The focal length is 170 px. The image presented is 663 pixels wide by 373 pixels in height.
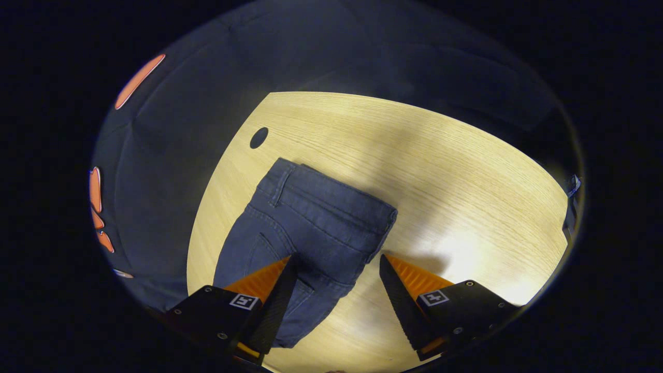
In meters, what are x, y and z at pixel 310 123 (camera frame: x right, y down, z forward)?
(-0.035, -0.123, 0.245)

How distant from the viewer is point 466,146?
5.12 inches

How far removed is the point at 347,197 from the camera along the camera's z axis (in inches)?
6.42

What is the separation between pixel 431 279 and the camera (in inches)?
3.15

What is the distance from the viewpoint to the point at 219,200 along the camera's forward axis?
30.8 cm

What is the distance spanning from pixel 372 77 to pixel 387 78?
0.168ft

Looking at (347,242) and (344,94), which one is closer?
(347,242)

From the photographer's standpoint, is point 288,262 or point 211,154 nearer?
point 288,262

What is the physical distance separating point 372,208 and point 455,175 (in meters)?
0.093

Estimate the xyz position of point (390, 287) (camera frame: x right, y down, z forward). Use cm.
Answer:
(4.4, 8.5, 10.2)

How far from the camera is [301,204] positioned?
187mm

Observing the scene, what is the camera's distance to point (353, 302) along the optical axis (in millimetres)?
133

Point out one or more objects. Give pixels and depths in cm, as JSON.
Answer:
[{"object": "table", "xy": [440, 171], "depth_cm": 13.9}]

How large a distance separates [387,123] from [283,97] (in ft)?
0.914

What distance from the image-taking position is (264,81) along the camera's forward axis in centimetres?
31.5

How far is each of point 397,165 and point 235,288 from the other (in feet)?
0.613

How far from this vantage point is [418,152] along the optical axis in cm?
15.5

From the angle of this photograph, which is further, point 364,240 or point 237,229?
point 237,229
